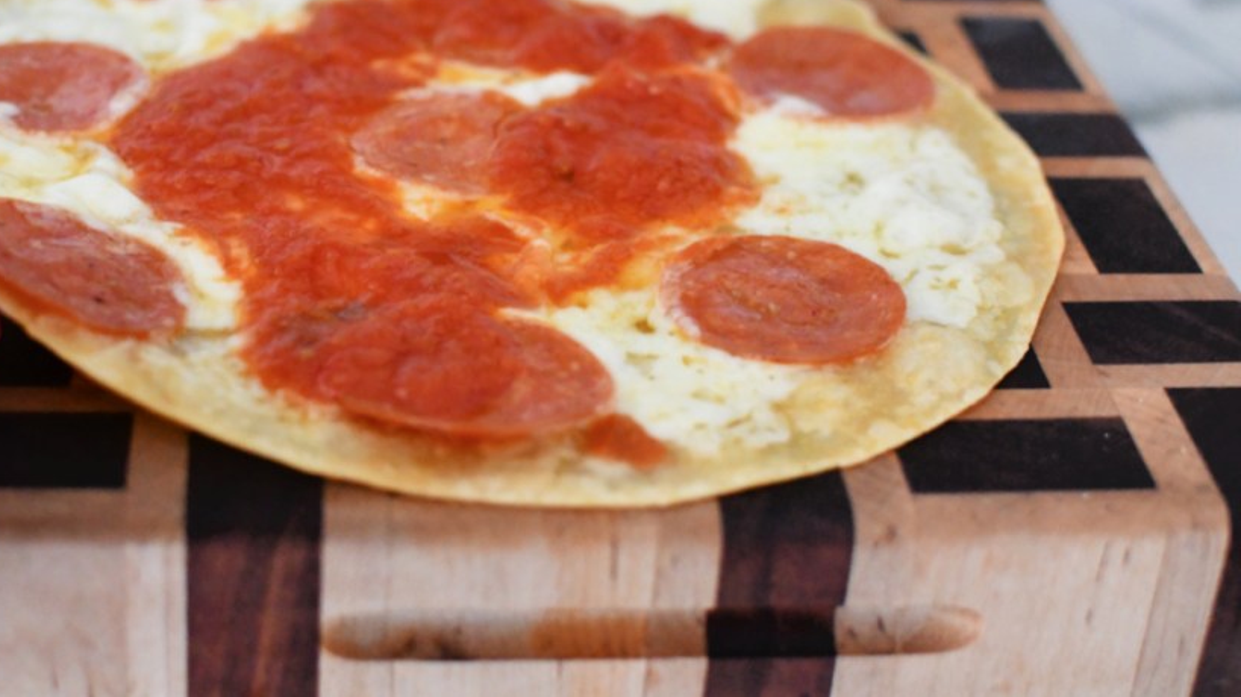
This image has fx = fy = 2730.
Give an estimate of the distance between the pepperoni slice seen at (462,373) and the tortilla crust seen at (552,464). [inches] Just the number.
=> 1.0
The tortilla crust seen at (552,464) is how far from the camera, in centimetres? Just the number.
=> 49.4
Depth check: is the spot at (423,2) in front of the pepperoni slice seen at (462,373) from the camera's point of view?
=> no
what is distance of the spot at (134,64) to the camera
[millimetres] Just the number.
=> 599
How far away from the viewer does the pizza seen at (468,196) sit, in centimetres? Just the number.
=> 56.6
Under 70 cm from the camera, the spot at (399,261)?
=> yes
